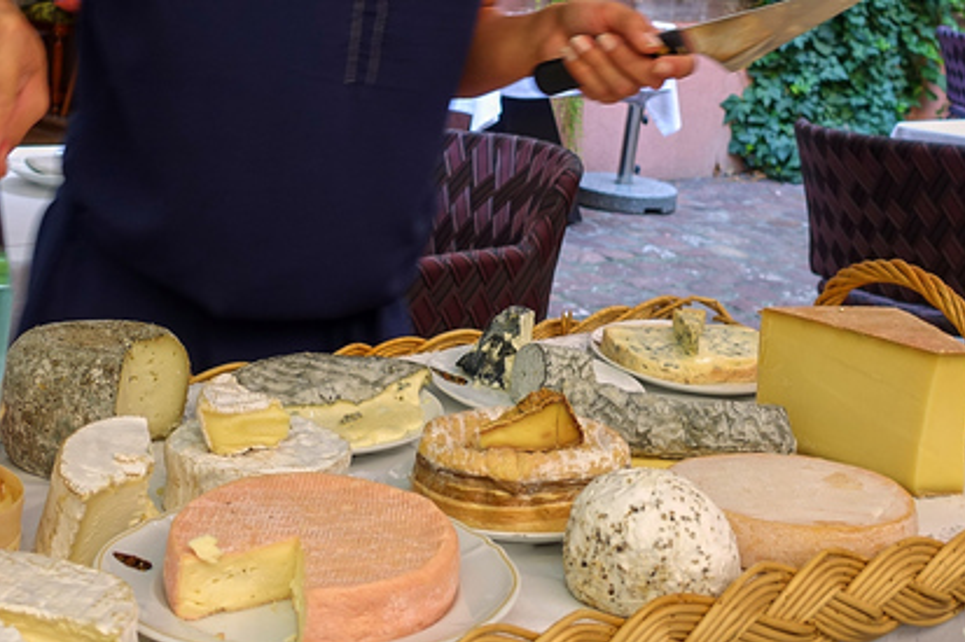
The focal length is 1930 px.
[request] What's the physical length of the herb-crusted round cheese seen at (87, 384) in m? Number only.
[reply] 0.15
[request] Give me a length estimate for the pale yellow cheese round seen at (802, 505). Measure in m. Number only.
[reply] 0.18
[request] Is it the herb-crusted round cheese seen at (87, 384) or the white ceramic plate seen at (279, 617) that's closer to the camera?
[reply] white ceramic plate
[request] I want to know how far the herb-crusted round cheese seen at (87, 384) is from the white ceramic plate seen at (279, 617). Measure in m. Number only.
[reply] 0.32
